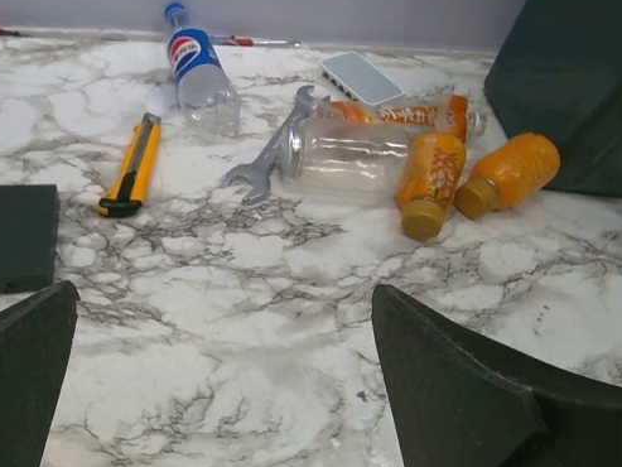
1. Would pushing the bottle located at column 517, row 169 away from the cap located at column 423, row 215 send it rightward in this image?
Yes
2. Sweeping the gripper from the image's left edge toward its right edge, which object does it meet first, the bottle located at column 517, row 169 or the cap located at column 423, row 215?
The cap
